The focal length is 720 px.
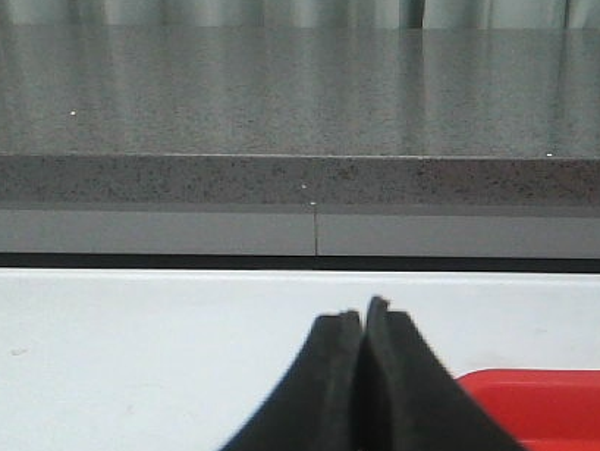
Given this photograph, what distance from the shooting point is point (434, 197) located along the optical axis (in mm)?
538

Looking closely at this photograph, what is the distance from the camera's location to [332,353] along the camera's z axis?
10.6cm

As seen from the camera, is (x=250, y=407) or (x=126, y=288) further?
(x=126, y=288)

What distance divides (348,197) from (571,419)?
235 mm

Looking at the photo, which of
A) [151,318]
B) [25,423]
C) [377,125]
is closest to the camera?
[25,423]

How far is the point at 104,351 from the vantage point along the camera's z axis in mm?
485

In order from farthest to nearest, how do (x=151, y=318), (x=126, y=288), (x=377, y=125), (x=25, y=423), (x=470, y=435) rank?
(x=377, y=125) → (x=126, y=288) → (x=151, y=318) → (x=25, y=423) → (x=470, y=435)

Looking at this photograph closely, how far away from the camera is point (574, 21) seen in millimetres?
1083

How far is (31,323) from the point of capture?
0.521m

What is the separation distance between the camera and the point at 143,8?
117.1 cm

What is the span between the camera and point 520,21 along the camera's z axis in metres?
1.088

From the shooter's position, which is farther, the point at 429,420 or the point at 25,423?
the point at 25,423

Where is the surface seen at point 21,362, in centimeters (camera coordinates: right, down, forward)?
(-17.5, 8.6, 47.9)

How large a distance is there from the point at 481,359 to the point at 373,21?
78.6cm

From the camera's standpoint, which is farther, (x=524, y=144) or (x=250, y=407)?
(x=524, y=144)

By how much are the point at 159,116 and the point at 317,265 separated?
199mm

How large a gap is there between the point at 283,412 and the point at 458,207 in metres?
0.470

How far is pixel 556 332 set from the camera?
480mm

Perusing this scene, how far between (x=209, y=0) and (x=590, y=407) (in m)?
0.923

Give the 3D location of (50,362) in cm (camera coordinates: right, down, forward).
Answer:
(-15.6, 8.6, 47.7)

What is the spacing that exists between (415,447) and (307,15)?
1.104 m

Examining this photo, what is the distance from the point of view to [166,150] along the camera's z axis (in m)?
0.557

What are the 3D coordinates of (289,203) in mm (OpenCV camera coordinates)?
(-8, -17, 554)
